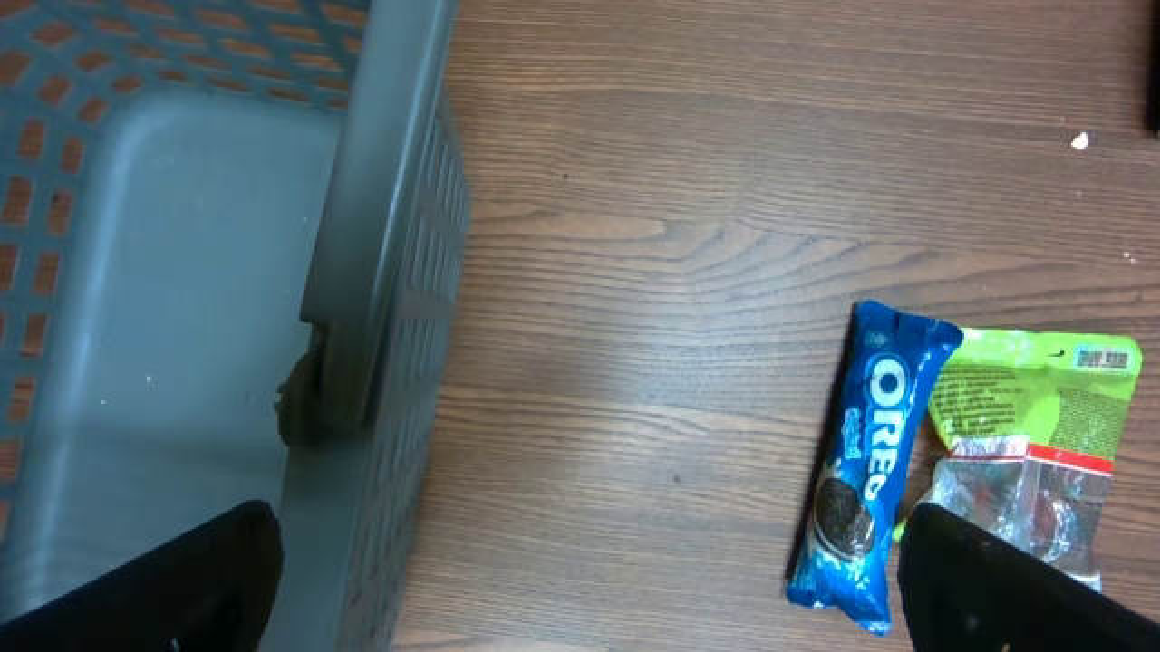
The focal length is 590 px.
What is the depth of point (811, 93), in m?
0.398
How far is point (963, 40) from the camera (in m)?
0.403
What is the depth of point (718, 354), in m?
0.392
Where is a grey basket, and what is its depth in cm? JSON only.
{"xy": [236, 187], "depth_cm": 38.2}
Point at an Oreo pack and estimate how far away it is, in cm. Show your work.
Pixel: (903, 343)
Edge pixels: (838, 605), (911, 315)
Size in pixels = √((911 - 838)² + (605 - 315)²) = 299 px
True size ≈ 18.7 cm
Distance from the camera = focal length × true size / size in pixels = 590 × 18.7 / 299 = 36.9 cm
